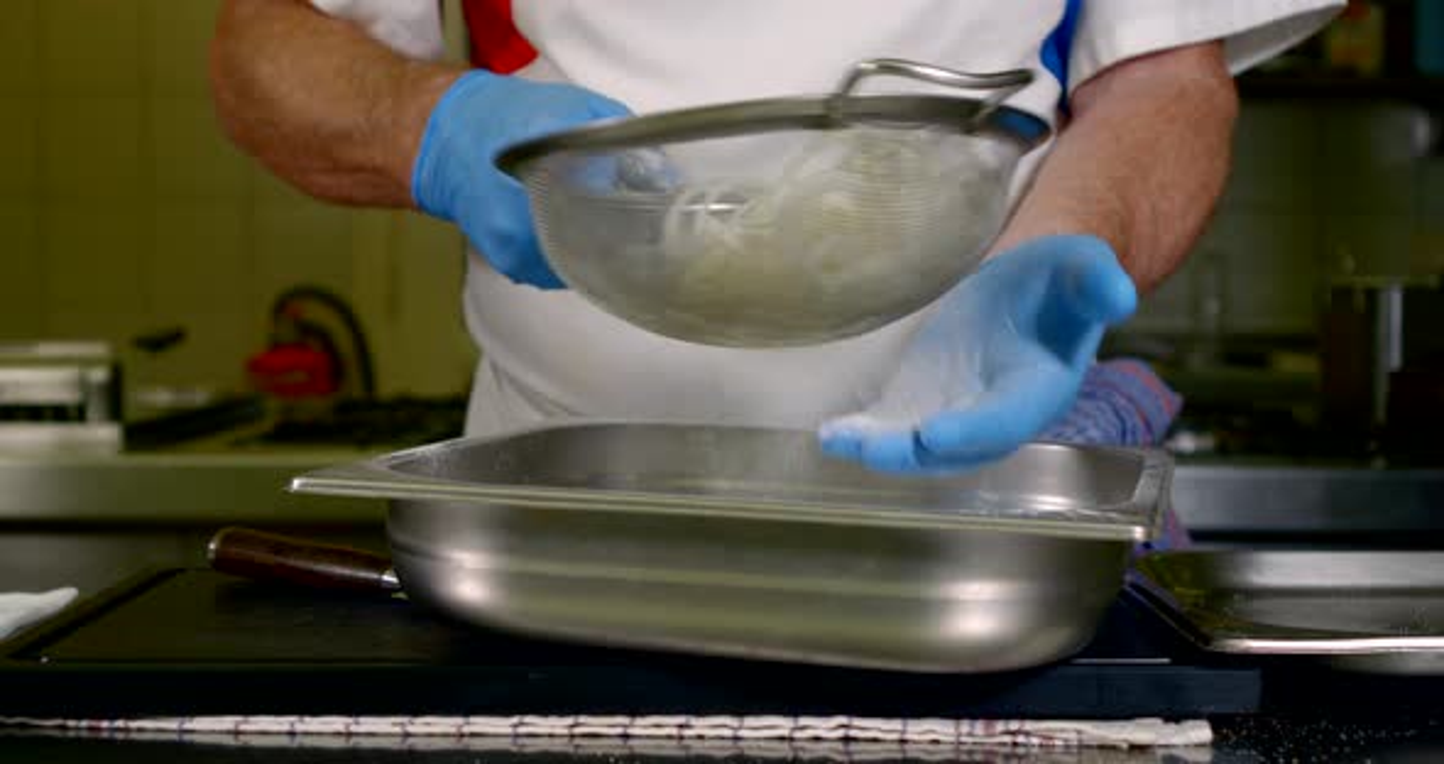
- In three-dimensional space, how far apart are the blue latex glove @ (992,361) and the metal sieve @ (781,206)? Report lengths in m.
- 0.147 meters or so.
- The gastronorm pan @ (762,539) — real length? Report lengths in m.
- That's around 0.333 meters.
